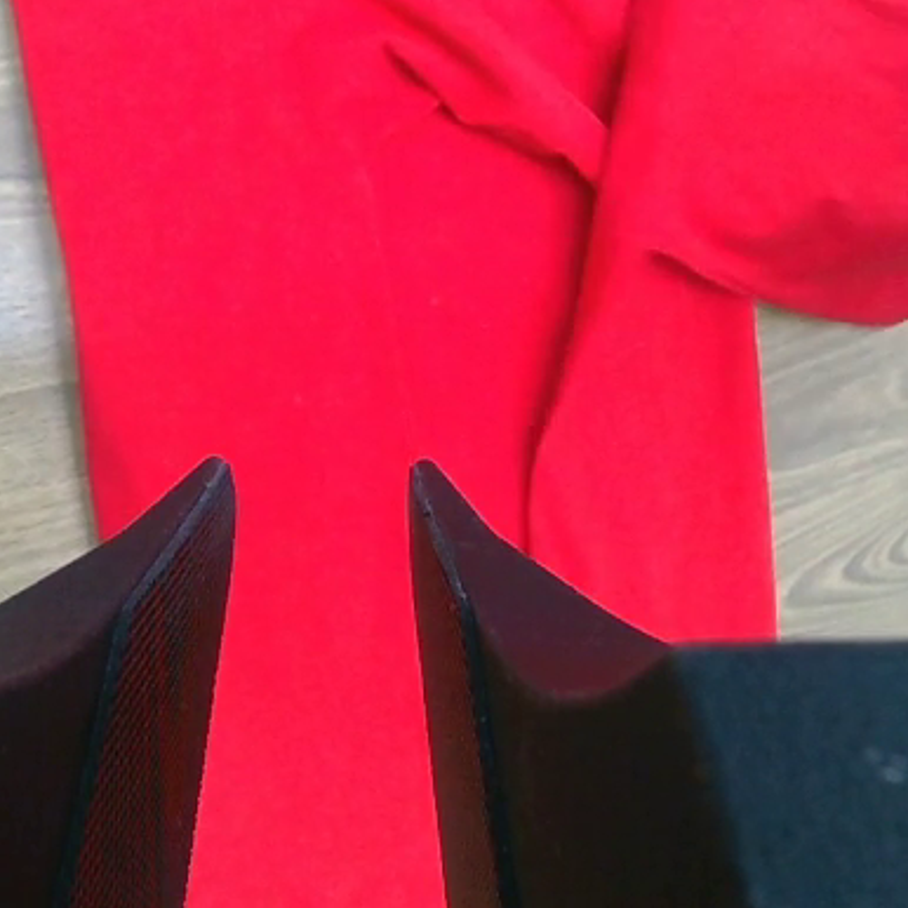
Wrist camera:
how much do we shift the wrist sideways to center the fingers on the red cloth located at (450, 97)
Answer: 3.8 centimeters right
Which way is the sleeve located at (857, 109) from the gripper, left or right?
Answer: right
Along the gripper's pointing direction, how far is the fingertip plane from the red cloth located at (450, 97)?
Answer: 17.8 centimeters
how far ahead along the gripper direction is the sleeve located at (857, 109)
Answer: 20.7 centimeters
